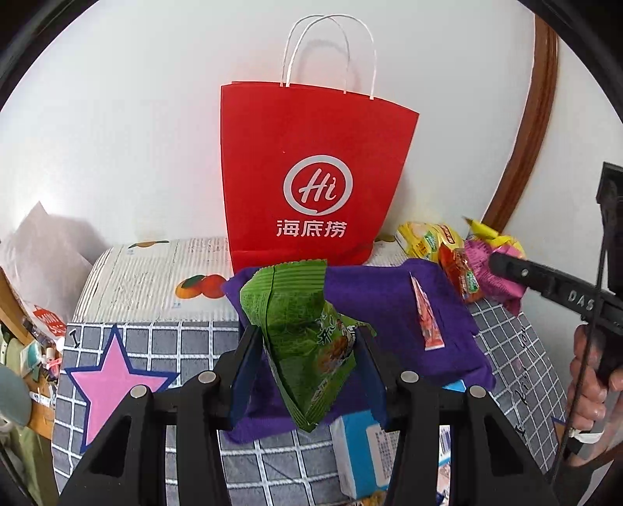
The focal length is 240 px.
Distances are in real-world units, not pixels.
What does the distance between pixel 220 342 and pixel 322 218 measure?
8.18 inches

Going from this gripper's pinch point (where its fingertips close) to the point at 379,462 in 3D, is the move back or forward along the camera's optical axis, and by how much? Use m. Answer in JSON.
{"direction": "forward", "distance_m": 0.024}

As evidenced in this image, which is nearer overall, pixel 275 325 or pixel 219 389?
pixel 219 389

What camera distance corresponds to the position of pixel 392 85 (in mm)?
289

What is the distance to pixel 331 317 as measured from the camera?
4.10 inches

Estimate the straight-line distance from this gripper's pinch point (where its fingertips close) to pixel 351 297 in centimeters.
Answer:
23.4

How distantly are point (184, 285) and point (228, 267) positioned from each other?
79 mm

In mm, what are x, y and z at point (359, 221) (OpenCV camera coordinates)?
(74, -69, 327)

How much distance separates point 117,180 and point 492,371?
0.71 meters

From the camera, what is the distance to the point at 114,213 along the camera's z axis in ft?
1.08

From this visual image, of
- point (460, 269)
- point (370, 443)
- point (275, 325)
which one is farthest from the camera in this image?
point (460, 269)

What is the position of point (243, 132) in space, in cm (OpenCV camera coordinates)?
(-6.5, -14.0, 21.0)

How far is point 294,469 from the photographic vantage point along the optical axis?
185 mm

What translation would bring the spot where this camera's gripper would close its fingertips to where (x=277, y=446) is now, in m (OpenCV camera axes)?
(-0.031, 0.151, 0.072)

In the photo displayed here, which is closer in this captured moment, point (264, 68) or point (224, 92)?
point (224, 92)

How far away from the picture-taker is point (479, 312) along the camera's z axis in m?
0.37

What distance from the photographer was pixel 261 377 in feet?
0.82

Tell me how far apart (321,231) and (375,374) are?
0.27 m

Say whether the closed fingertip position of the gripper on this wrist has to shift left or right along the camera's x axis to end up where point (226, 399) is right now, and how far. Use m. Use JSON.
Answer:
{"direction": "left", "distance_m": 0.026}

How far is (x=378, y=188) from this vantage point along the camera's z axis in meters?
0.29

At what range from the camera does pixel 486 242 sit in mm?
169

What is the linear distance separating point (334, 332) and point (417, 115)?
0.27 meters

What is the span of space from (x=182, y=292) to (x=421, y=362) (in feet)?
1.19

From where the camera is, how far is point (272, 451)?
197 mm

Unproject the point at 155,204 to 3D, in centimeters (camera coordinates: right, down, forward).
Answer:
(-26.4, -11.4, 34.8)

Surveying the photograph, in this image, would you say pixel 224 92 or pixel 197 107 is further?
pixel 197 107

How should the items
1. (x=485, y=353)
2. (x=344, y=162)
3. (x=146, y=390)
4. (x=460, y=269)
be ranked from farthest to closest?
1. (x=460, y=269)
2. (x=485, y=353)
3. (x=344, y=162)
4. (x=146, y=390)
